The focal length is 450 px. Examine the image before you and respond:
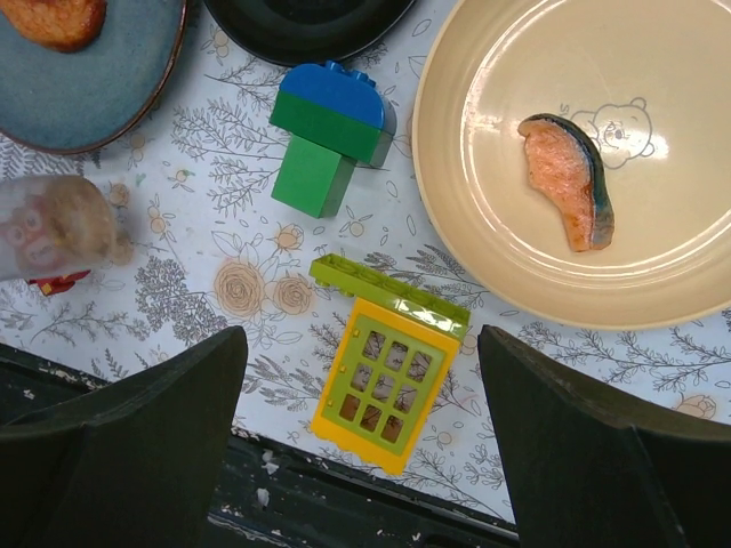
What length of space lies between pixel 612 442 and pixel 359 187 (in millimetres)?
228

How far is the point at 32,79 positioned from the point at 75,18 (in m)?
0.065

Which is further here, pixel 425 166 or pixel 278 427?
pixel 278 427

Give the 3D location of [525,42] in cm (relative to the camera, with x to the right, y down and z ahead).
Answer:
(8.5, -12.6, 23.7)

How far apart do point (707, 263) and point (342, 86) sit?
0.684 ft

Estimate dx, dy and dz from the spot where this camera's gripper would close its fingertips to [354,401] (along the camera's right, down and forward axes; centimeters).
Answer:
(-0.5, 5.4, 12.1)

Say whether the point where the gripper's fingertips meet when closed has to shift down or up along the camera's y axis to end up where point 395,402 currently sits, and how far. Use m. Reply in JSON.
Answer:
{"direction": "down", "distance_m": 0.053}

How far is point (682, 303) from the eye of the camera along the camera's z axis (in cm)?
22.1

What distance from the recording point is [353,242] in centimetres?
28.6

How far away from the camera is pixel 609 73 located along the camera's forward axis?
228 millimetres

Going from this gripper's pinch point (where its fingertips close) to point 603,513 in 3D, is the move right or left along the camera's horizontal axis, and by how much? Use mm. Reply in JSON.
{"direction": "right", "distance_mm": 40}

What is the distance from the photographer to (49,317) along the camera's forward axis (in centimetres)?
37.3

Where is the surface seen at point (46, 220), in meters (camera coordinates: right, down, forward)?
(-0.183, -0.033, 0.254)

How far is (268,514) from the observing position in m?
0.350

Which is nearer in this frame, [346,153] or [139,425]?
[139,425]

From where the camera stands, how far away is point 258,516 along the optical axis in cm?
35.4

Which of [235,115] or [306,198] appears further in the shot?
[235,115]

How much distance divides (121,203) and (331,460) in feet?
0.799

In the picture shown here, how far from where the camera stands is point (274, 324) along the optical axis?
0.313 m

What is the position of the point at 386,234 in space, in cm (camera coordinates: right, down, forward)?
(1.3, -2.8, 27.9)

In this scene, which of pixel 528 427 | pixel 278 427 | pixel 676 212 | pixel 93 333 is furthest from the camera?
pixel 93 333

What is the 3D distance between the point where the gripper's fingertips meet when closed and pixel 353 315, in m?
0.112

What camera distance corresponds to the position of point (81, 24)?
0.286m

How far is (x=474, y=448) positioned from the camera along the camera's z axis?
29.0 cm

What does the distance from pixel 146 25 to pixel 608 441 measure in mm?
333

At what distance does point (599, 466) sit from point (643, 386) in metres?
0.220

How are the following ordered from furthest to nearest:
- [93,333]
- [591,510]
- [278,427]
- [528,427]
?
[93,333] → [278,427] → [528,427] → [591,510]
